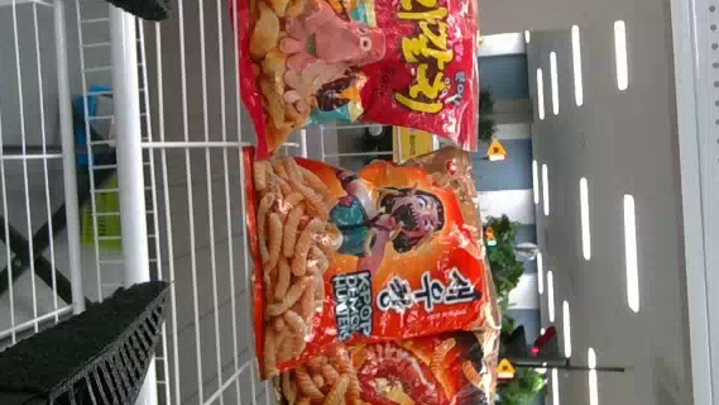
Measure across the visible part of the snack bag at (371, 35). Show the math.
Actual span ≈ 20.5 cm
Opposite edges: (239, 41), (476, 31)
Span in the image = √((476 - 239)² + (41 - 31)²) = 237 px
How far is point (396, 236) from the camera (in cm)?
39.3
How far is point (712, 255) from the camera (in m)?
0.422
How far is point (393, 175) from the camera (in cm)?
42.4
